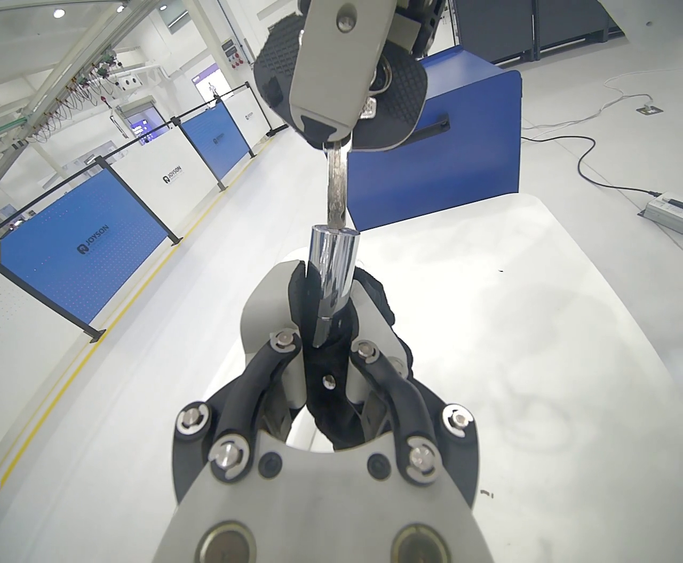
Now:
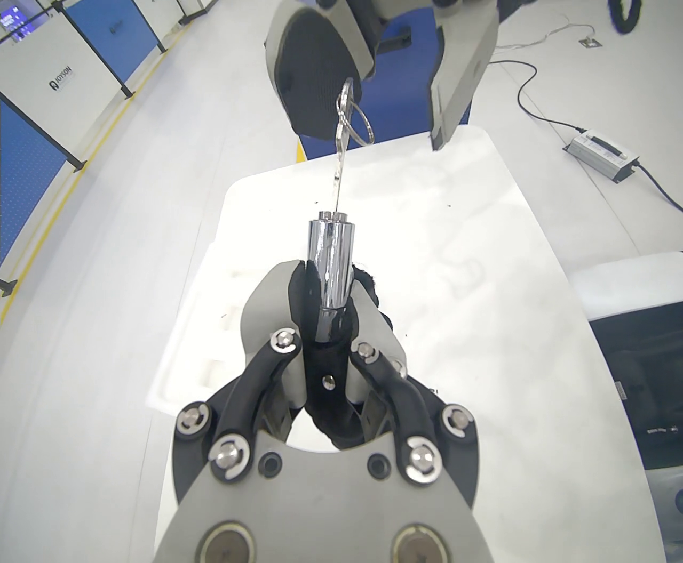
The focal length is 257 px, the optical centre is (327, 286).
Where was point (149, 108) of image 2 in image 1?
[237, 198]
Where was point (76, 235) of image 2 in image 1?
[162, 296]
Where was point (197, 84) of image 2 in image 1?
[275, 179]
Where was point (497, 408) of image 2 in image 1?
[575, 523]
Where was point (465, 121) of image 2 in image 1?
[515, 190]
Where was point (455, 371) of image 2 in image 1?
[519, 468]
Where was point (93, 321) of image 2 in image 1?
[157, 373]
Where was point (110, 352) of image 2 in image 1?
[165, 405]
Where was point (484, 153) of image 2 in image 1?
[538, 217]
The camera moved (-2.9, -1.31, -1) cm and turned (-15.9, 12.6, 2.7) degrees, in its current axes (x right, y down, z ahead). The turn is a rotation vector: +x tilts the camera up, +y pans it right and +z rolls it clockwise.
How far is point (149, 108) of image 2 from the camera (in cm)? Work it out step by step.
Same point in image 1: (237, 198)
Lens distortion: too large to triangulate
Depth by eye ≈ 274.0 cm
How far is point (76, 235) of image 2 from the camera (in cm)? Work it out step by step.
Same point in image 1: (162, 296)
Lens distortion: too large to triangulate
Depth by eye ≈ 191.6 cm
